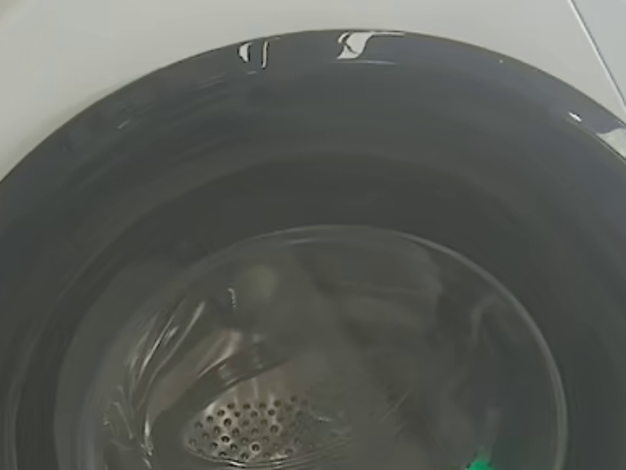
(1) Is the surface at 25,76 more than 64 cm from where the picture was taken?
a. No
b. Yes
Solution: a
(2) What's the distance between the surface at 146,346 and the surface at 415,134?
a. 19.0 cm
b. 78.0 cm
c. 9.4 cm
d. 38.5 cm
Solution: a
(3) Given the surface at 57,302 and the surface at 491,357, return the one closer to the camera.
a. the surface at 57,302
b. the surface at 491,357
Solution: a
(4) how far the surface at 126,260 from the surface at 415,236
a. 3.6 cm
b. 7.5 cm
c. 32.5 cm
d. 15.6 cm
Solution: d
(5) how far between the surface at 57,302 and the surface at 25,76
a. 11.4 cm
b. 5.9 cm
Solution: a
